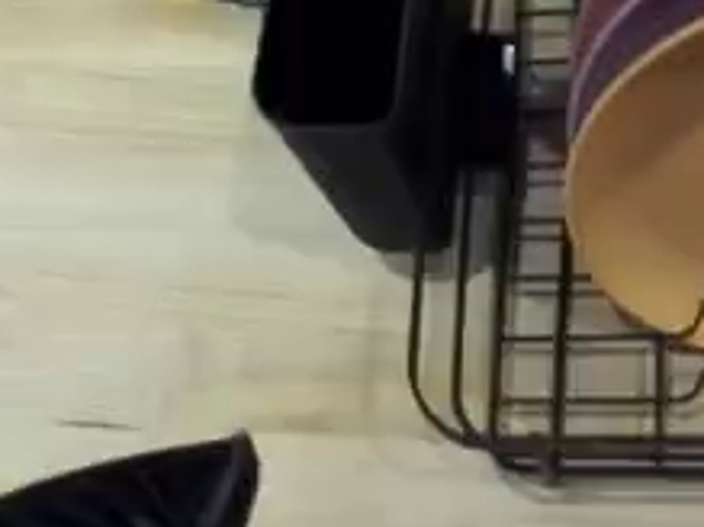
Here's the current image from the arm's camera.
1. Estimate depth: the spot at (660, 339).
Roughly 0.47 m
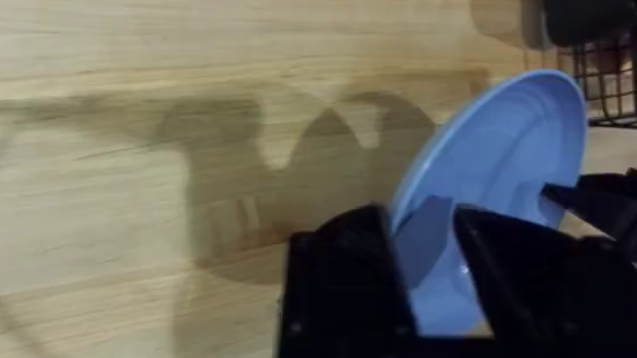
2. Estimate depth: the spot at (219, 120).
Roughly 0.36 m
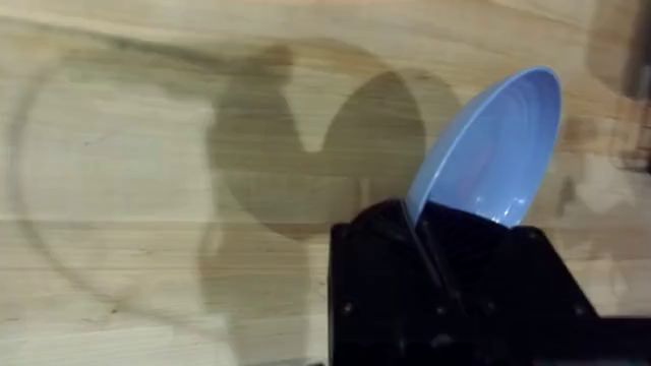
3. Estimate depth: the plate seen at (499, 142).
Roughly 0.23 m
